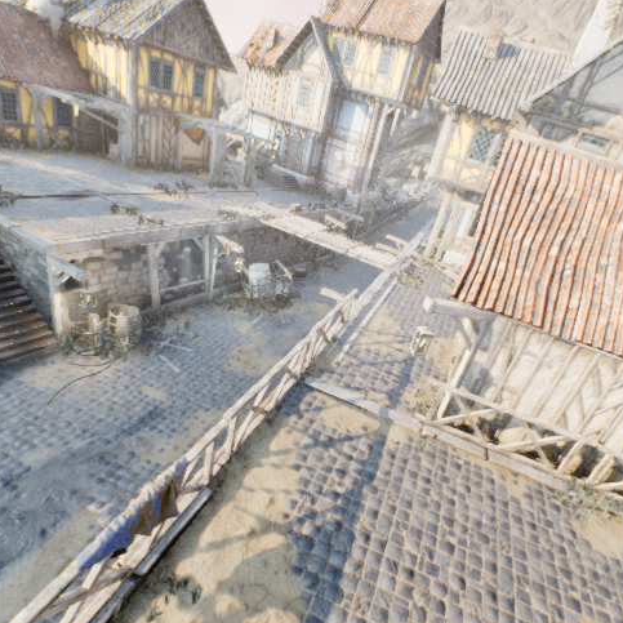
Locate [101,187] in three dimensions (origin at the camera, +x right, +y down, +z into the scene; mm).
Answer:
(-9120, -5318, 19557)

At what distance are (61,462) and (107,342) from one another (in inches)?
205

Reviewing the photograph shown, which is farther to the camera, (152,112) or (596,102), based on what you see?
(152,112)

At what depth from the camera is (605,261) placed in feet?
25.5

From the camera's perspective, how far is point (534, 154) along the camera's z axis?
896cm

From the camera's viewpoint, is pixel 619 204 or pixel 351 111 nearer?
pixel 619 204

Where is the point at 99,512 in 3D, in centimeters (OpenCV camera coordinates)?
(-459, 443, 911)

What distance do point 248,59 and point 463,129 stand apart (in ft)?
66.8

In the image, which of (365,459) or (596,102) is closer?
(365,459)

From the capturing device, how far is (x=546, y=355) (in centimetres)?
766

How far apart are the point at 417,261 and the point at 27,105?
2043 cm

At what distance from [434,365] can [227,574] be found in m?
7.99

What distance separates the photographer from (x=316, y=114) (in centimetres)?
2891

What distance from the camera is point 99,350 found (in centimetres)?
1408

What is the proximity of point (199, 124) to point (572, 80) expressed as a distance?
18640 millimetres

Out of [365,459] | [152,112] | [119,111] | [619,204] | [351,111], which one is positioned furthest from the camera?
[351,111]

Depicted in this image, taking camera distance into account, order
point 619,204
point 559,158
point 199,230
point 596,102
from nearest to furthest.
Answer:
point 619,204 → point 559,158 → point 596,102 → point 199,230

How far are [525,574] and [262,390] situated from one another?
523 centimetres

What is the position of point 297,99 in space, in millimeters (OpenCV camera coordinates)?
(-806, -14187, 29517)

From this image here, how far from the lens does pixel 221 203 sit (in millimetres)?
22161

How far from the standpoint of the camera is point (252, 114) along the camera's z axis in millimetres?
34315

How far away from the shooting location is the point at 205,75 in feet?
85.3

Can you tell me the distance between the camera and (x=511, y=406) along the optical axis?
8210mm
